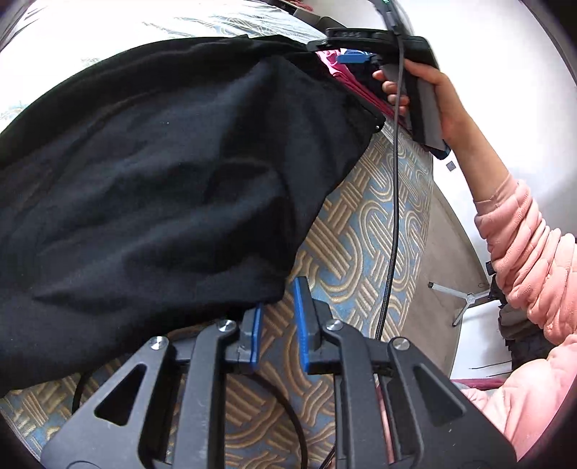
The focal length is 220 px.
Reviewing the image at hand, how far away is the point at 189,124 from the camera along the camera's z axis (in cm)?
12.6

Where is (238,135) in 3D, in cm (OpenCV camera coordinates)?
(-2.7, -6.2, 13.7)

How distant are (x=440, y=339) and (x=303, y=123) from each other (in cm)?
168.1

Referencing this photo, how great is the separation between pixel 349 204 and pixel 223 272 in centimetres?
13.5

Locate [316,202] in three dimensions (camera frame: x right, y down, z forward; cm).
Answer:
(2.6, -1.8, 15.5)

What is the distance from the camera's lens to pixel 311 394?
113 millimetres

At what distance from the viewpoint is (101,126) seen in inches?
3.99

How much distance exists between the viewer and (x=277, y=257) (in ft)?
0.42

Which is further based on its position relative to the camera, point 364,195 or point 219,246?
point 364,195

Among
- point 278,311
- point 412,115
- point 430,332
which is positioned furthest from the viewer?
point 430,332

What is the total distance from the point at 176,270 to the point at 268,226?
0.06 meters

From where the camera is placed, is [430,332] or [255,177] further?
[430,332]

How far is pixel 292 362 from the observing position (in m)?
0.12

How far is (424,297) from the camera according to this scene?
3.810ft

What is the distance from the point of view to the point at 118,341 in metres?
0.07

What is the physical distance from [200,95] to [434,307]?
1.65m

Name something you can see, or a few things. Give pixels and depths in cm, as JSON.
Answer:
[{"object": "black pants", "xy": [162, 188], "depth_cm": 10.5}]

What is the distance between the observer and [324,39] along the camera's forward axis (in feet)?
0.62
